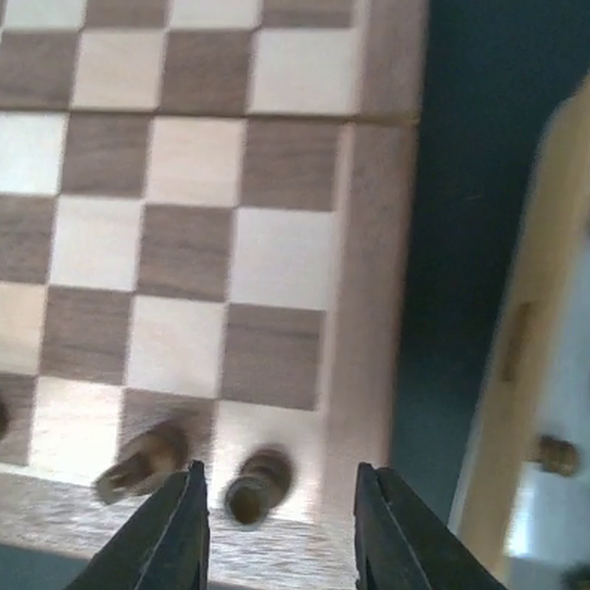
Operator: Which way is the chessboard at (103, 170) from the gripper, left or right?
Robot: left
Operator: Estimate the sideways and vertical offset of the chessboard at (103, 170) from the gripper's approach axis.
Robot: left by 58 mm, up by 26 mm
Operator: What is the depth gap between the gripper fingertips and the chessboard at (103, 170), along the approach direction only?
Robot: 118 mm
